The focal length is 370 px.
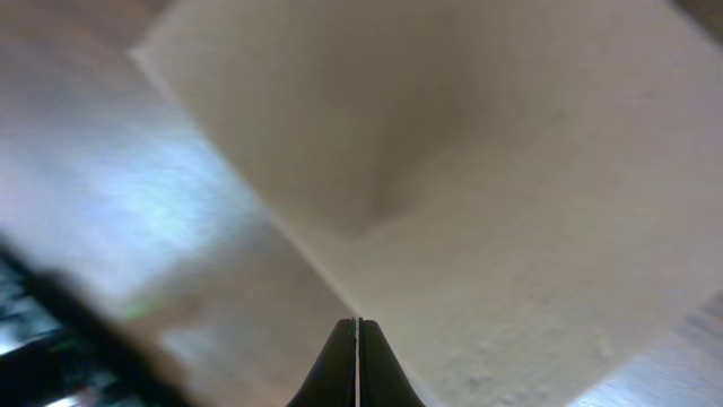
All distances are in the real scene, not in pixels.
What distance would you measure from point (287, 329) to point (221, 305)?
0.218 ft

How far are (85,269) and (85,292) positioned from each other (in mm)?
26

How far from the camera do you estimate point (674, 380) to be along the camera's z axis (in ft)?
0.687

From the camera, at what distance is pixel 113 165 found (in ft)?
1.116

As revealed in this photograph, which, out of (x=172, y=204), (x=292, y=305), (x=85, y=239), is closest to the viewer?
(x=292, y=305)

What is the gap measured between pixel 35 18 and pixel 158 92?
165mm

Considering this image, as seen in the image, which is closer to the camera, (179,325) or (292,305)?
(292,305)

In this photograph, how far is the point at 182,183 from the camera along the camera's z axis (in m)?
0.314

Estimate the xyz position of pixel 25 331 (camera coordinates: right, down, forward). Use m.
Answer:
(-0.338, 0.131, 0.369)

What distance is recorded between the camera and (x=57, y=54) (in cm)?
34.4

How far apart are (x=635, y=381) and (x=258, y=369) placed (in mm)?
275

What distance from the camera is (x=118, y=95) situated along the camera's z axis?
325 mm

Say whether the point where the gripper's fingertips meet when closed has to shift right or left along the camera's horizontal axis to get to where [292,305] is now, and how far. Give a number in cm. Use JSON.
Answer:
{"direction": "left", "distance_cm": 5.3}

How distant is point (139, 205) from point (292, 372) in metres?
0.205

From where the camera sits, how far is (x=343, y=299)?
0.277m

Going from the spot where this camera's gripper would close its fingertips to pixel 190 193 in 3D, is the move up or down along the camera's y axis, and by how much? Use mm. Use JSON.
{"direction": "up", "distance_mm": 42}

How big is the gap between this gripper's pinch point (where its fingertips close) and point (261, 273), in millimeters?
221

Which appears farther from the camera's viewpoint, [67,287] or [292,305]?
[67,287]

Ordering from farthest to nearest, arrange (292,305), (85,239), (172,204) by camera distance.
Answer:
(85,239), (172,204), (292,305)

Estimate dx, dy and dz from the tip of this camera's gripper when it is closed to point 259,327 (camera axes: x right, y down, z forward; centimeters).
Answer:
(-8.4, 7.1, 21.5)

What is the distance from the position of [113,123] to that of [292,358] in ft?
0.868

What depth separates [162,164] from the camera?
0.319 metres

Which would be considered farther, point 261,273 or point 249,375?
point 249,375

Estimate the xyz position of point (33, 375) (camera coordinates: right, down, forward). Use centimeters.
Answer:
(-29.4, 15.7, 32.9)

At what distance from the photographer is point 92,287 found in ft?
1.244

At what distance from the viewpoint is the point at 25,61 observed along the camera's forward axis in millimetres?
361

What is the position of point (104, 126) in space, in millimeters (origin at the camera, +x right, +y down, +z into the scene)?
(-235, -71, 337)
